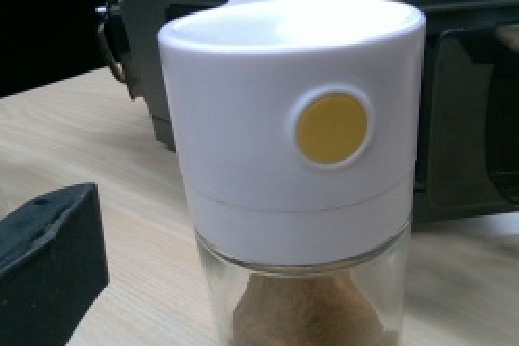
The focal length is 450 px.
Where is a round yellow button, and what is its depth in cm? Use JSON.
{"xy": [331, 125], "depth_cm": 8.4}
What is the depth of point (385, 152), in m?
0.09
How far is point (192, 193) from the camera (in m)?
0.10
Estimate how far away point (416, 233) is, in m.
0.23
